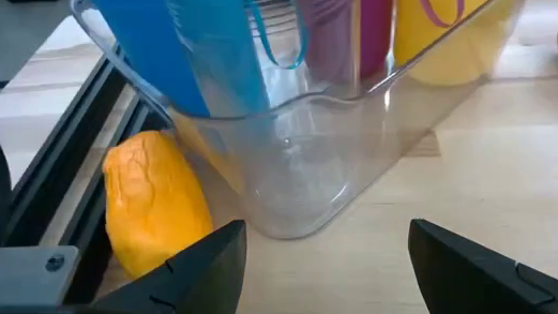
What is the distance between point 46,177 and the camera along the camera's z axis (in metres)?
0.238

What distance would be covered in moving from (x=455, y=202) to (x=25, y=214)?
0.261m

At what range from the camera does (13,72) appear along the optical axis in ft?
8.425

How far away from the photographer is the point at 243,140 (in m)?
0.144

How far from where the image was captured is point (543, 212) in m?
0.179

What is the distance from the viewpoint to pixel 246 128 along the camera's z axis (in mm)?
137

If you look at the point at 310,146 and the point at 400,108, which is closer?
the point at 310,146

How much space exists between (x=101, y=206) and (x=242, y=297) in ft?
0.333

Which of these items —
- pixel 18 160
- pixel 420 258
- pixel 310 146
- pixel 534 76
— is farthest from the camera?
pixel 18 160

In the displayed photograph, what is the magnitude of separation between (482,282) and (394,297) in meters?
0.110

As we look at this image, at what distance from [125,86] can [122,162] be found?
15.9cm

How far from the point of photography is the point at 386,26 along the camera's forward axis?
24.3cm

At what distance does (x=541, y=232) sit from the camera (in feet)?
0.566

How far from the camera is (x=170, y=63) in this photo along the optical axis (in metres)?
0.181

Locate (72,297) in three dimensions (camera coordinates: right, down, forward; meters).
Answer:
(-0.106, 0.072, 0.180)

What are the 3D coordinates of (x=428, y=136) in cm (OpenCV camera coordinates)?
(10.1, -1.4, 22.8)

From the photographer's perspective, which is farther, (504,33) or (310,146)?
(504,33)

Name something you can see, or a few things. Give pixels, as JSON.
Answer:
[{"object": "clear bin", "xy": [306, 159]}]
